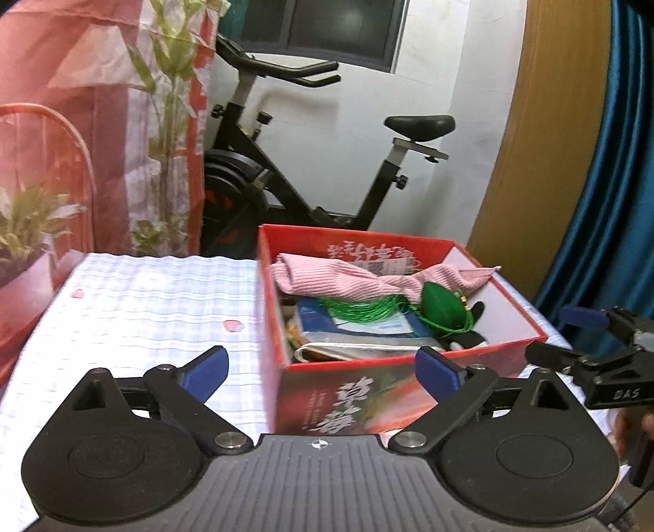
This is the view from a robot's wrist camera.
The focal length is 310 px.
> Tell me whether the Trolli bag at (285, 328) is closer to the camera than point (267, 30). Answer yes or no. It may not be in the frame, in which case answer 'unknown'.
unknown
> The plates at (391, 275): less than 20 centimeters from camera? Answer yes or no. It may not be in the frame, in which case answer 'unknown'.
unknown
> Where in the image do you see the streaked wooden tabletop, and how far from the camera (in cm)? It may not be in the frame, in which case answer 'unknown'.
unknown
